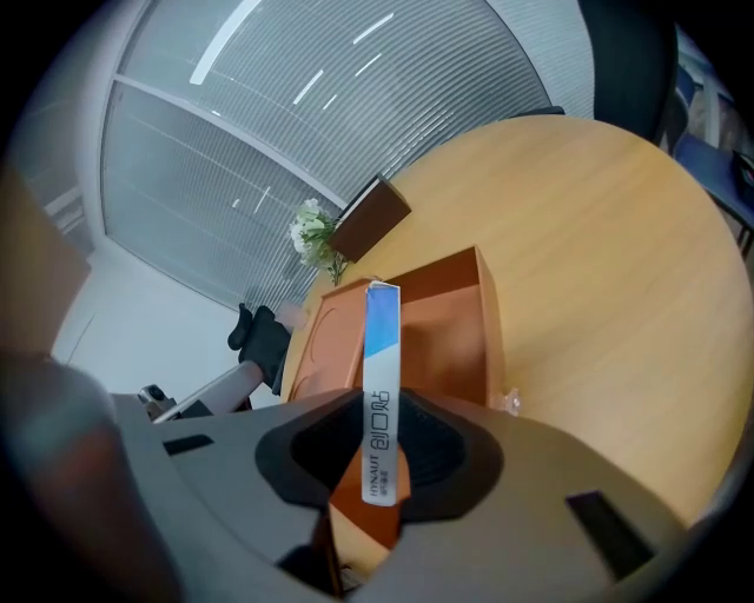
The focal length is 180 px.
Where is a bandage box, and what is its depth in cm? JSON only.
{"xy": [381, 388], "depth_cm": 10.1}
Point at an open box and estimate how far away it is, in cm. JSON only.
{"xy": [443, 335], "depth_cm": 17.8}
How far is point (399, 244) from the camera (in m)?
0.34
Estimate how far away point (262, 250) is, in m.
0.82
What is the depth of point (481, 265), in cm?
12.4
